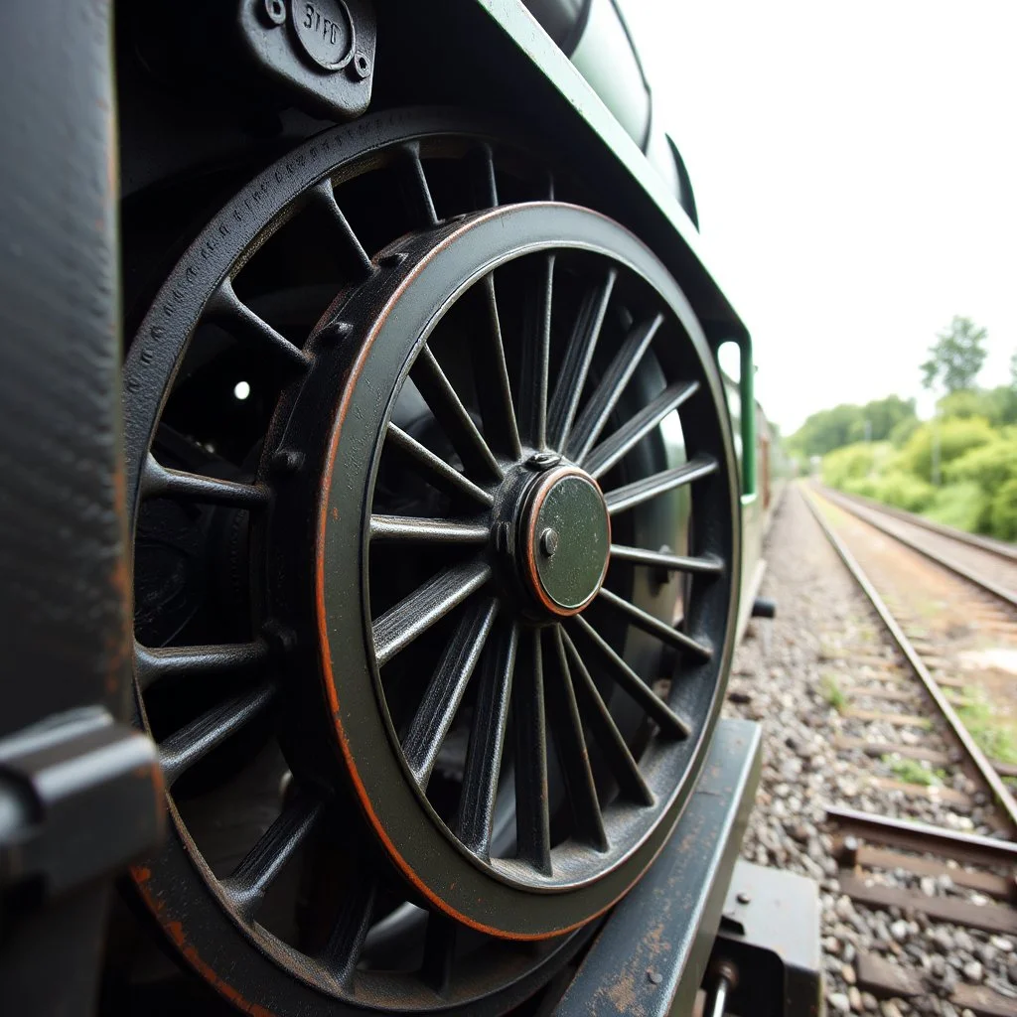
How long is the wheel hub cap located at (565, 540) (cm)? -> 22.7 centimetres
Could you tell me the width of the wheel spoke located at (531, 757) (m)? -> 0.045 metres
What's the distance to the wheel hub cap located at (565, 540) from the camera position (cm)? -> 158.0 centimetres
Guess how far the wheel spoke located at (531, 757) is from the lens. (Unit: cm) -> 161.0 centimetres
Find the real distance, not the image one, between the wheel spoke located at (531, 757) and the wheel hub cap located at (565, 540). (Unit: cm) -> 34.6 centimetres
